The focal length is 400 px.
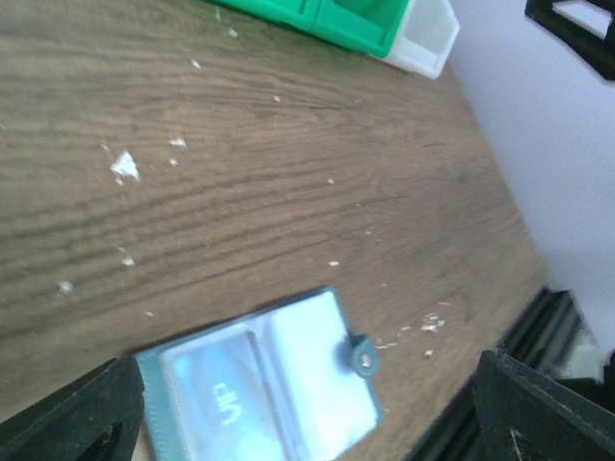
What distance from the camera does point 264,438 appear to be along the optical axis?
0.718ft

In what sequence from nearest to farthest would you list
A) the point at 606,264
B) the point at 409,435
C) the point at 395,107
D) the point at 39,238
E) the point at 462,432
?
1. the point at 39,238
2. the point at 409,435
3. the point at 462,432
4. the point at 395,107
5. the point at 606,264

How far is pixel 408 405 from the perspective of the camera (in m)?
0.32

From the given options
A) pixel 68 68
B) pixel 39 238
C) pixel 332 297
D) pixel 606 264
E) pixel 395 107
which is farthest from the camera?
pixel 606 264

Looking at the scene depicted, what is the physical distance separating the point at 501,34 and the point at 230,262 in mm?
665

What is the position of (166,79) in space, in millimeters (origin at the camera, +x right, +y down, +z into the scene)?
(-98, -105, 273)

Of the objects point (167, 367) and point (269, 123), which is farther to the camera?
point (269, 123)

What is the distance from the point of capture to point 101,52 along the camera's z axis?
0.25m

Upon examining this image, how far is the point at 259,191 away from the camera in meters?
0.29

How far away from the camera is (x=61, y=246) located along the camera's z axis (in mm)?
194

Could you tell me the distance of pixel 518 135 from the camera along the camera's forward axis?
0.68 meters

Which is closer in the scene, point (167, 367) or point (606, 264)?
point (167, 367)

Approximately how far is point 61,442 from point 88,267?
15.4cm

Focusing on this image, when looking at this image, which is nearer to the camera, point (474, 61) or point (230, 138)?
point (230, 138)

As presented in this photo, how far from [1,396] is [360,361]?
194 millimetres

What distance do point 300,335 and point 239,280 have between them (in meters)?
0.05

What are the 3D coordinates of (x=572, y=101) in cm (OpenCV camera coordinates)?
(42.1, -20.4, 62.2)

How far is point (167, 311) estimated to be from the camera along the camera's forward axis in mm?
218

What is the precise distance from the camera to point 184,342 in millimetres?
209

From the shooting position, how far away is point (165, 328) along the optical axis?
0.701 ft

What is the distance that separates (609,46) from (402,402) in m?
0.28

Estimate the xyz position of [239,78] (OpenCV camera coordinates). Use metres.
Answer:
(-0.056, -0.124, 0.322)

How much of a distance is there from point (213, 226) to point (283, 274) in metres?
0.06
